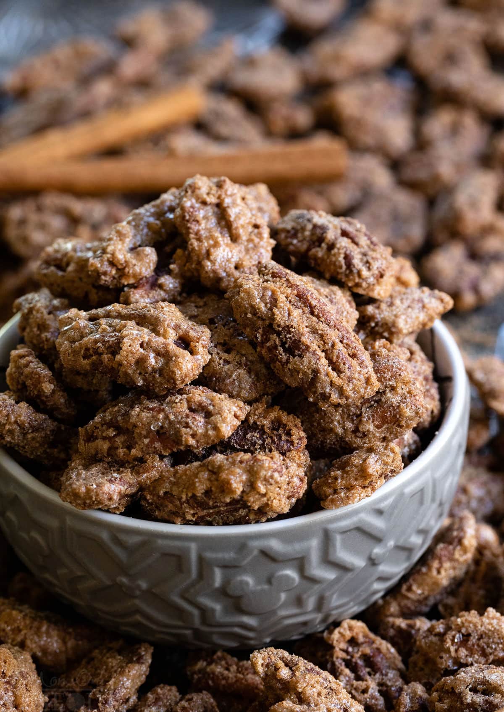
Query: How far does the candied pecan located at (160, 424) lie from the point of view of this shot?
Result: 24.4 centimetres
